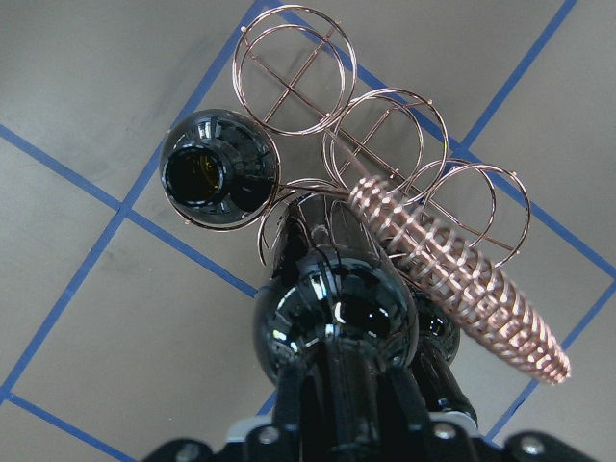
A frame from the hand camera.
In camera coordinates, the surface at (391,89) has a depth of 423 millimeters.
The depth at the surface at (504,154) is 447 millimeters.
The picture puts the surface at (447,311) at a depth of 143 millimeters.
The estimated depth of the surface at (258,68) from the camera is 415 millimeters.
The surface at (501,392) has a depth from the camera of 504 millimeters.
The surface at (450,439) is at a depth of 109 millimeters.
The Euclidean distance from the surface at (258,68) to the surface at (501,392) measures 437 millimeters.
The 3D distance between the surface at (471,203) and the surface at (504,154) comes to 59 millimeters.
